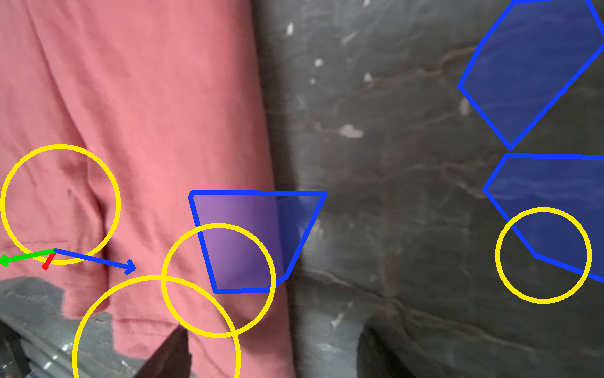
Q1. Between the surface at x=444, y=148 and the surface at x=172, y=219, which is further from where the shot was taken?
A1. surface at x=172, y=219

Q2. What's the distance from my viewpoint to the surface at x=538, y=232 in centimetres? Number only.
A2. 7.0

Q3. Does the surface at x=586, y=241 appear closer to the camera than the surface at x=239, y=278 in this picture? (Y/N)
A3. Y.

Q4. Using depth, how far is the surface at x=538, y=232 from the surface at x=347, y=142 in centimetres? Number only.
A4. 4.8

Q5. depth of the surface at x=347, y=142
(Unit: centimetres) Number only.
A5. 8.0

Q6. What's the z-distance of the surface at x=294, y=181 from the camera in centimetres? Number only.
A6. 9.0

